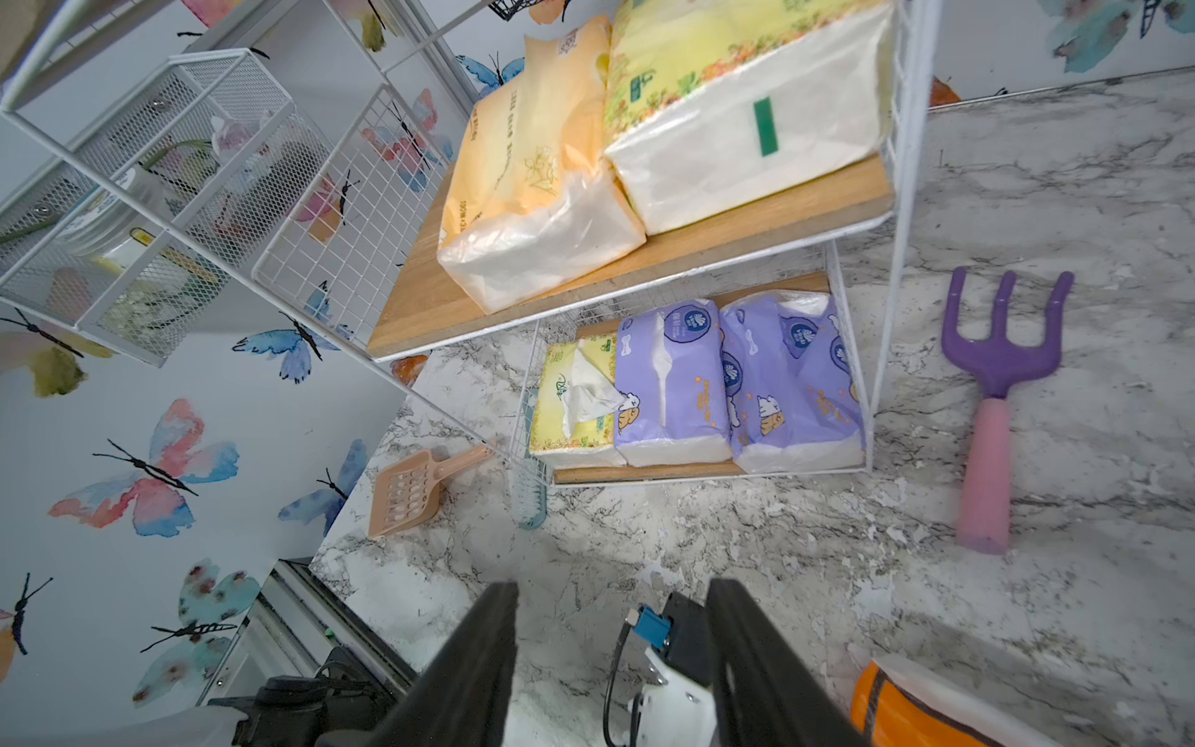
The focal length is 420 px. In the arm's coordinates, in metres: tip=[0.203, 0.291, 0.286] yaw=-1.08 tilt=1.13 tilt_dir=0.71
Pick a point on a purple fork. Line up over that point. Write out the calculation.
Purple fork: at (1002, 364)
Going straight down, the gripper lands at: (772, 666)
Offset right in the image ≈ 0.210 m
Offset up in the image ≈ 0.177 m
Image right, in the arm's axes = (cos(yaw), sin(yaw)) = (cos(-1.08), sin(-1.08)) = (0.471, -0.882)
Image up, in the arm's axes = (-sin(yaw), cos(yaw)) = (0.882, 0.471)
Move = offset right · image right + offset up · image up = 0.210 · (0.471, -0.882) + 0.177 · (0.882, 0.471) = (0.255, -0.102) m
Goal = tip + move = (0.203, 0.291) + (0.255, -0.102) = (0.458, 0.189) m
Distance to move = √(0.255² + (-0.102)²) = 0.275 m
Lined up to begin with (within 0.02 m)? 0.275 ≥ 0.02, so no
